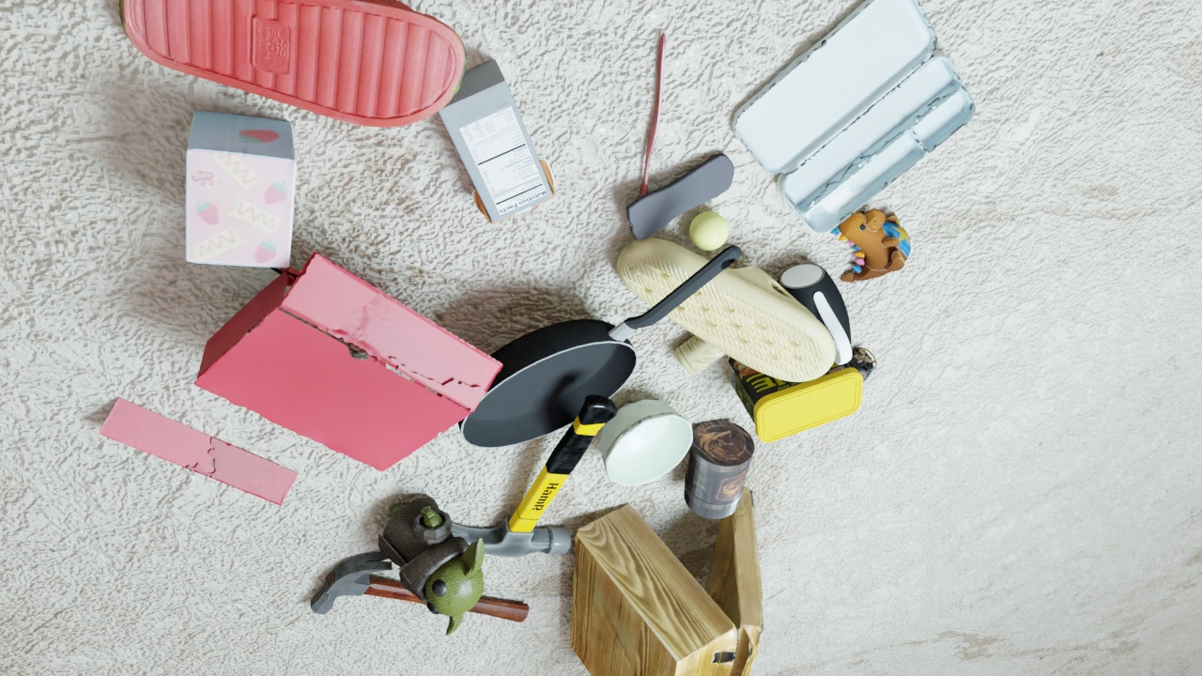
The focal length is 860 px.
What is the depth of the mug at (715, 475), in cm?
112.9
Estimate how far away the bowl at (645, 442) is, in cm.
104.2
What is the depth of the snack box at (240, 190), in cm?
69.5
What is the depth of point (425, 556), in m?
0.989
